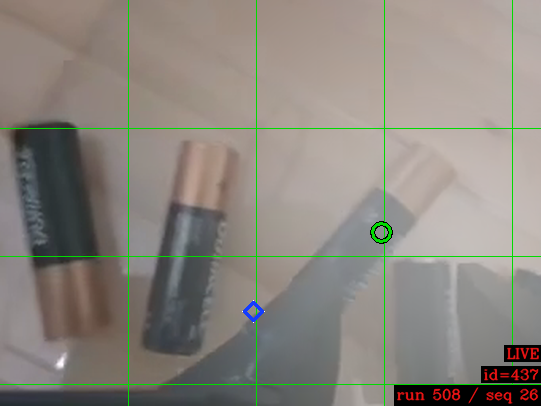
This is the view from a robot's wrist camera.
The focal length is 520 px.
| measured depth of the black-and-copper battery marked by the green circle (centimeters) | 11.8 |
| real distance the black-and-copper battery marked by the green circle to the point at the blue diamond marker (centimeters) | 3.9 |
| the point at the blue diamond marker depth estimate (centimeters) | 13.2 |
